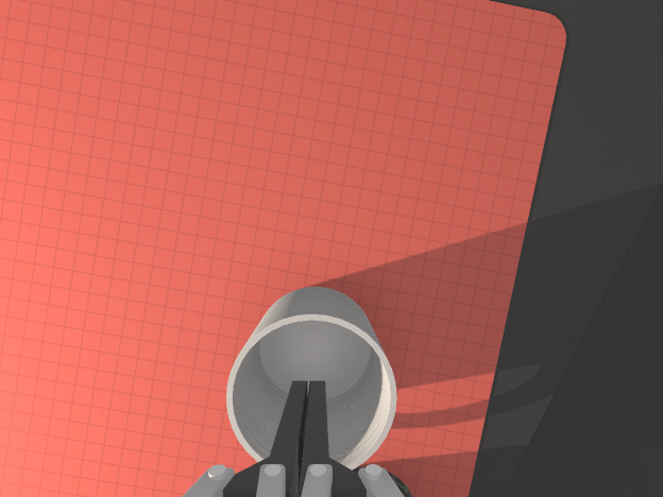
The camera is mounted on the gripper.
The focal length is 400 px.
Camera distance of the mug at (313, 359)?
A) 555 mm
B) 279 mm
B

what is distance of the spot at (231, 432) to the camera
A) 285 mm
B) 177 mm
A

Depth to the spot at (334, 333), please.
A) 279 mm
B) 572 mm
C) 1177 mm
A

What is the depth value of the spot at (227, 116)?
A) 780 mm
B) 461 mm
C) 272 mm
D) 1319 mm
C

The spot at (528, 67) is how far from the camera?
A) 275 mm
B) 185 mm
A

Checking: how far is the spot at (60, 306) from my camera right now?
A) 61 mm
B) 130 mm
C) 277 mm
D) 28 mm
C

